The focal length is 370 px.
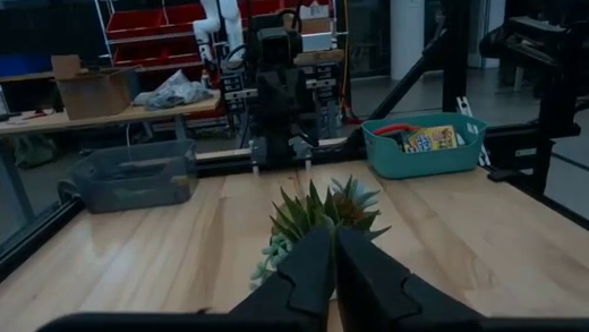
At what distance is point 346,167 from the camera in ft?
2.402

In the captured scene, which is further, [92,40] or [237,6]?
[92,40]

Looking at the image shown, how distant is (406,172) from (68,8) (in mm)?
5063

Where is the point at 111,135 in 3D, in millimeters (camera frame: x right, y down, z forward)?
(-2019, -335, 4106)

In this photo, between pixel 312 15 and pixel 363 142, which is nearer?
pixel 363 142

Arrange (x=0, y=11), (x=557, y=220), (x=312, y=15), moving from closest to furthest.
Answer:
(x=557, y=220), (x=312, y=15), (x=0, y=11)

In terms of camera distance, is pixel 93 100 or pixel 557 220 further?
pixel 93 100

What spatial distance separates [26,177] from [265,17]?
411.9 cm

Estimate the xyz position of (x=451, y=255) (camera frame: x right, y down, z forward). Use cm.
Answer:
(18.2, 10.3, 41.4)

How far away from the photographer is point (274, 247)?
35.3 cm

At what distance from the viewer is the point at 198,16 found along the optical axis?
4.425 m

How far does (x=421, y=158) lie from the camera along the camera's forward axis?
24.24 inches

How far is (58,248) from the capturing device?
20.83 inches

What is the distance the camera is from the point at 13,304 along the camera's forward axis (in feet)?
1.351

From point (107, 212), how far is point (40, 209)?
2.845 m

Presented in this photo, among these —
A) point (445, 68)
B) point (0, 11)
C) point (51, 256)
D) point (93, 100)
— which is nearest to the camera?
point (51, 256)

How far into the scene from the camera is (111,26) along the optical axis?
4376mm

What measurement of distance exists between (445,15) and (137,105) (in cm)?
212.8

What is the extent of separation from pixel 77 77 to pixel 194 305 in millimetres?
2125

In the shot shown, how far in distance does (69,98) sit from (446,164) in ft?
7.115

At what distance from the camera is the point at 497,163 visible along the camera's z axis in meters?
0.776

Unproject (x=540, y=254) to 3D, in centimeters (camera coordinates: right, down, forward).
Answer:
(27.6, 9.9, 39.7)

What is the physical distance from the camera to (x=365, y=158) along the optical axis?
770 millimetres
